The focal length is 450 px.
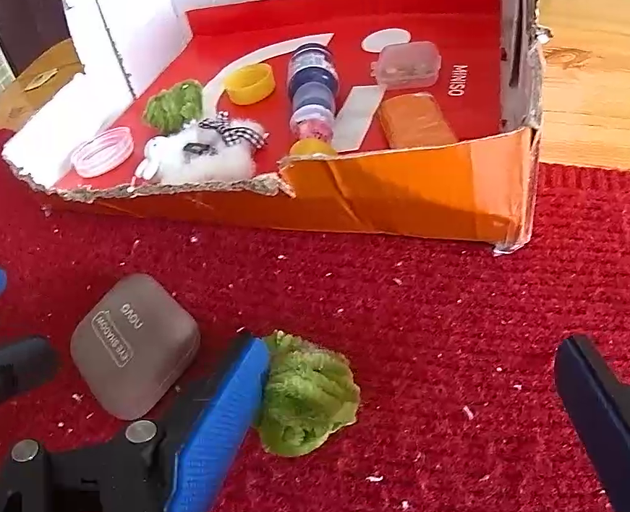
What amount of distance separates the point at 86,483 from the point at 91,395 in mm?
107

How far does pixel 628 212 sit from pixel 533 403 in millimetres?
92

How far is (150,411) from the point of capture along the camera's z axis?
0.150 m

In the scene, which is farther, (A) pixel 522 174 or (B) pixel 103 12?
(B) pixel 103 12

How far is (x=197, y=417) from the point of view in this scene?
0.282 feet

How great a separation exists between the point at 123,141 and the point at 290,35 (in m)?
0.151

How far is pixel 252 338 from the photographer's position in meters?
0.118

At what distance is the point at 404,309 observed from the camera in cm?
15.1

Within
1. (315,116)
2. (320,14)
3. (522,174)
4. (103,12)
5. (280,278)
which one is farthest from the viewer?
(320,14)

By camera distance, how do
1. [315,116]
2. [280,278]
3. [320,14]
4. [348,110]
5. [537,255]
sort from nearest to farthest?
[537,255] → [280,278] → [315,116] → [348,110] → [320,14]

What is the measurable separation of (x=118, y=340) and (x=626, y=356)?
0.175m

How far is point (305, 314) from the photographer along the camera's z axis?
16.0cm

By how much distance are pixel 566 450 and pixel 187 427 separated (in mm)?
102

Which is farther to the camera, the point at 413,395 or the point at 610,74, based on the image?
the point at 610,74

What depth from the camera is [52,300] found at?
0.661ft

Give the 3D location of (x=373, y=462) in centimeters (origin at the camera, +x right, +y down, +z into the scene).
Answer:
(1.5, 6.2, 12.2)

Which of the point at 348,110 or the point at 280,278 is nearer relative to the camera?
the point at 280,278

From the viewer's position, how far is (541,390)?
120 millimetres

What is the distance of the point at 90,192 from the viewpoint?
6.69 inches

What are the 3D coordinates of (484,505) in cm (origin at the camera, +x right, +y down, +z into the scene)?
(4.4, 7.2, 10.5)

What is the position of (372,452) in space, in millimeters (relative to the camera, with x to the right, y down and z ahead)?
(15, 59, 125)

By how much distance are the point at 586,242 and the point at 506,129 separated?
0.068 metres

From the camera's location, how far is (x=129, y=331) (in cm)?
15.3
